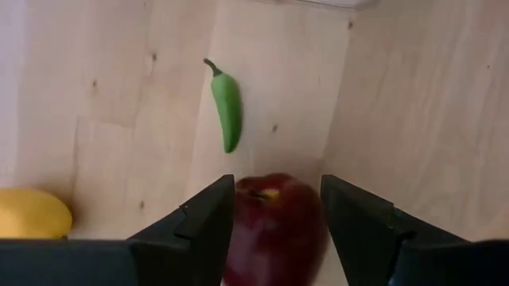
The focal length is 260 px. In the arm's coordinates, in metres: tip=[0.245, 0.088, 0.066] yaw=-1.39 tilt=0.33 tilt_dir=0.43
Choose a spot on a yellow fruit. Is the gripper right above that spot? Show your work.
Yellow fruit: at (33, 214)
Going straight down, the gripper lands at: (280, 168)
Gap right in the picture ≈ -0.164 m
Gap up in the picture ≈ -0.028 m
Picture right, in the arm's axes = (cos(yaw), sin(yaw)) = (cos(-1.39), sin(-1.39)) = (0.180, -0.984)
Picture up, in the arm's axes = (-sin(yaw), cos(yaw)) = (0.984, 0.180)
Move = gap right × picture right + gap up × picture up = -0.164 × (0.180, -0.984) + (-0.028) × (0.984, 0.180) = (-0.057, 0.156) m
Target = tip + move = (0.245, 0.088) + (-0.057, 0.156) = (0.188, 0.244) m
Length of the move = √((-0.057)² + 0.156²) = 0.166 m
Lined up (within 0.02 m)? 0.166 ≥ 0.02, so no
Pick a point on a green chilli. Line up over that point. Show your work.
Green chilli: at (227, 107)
Going straight down, the gripper lands at: (280, 168)
Gap right in the picture ≈ -0.036 m
Gap up in the picture ≈ 0.043 m
Picture right, in the arm's axes = (cos(yaw), sin(yaw)) = (cos(-1.39), sin(-1.39)) = (0.180, -0.984)
Picture up, in the arm's axes = (-sin(yaw), cos(yaw)) = (0.984, 0.180)
Move = gap right × picture right + gap up × picture up = -0.036 × (0.180, -0.984) + 0.043 × (0.984, 0.180) = (0.036, 0.043) m
Target = tip + move = (0.245, 0.088) + (0.036, 0.043) = (0.281, 0.131) m
Length of the move = √(0.036² + 0.043²) = 0.056 m
Lined up already (within 0.02 m)? 0.056 ≥ 0.02, so no
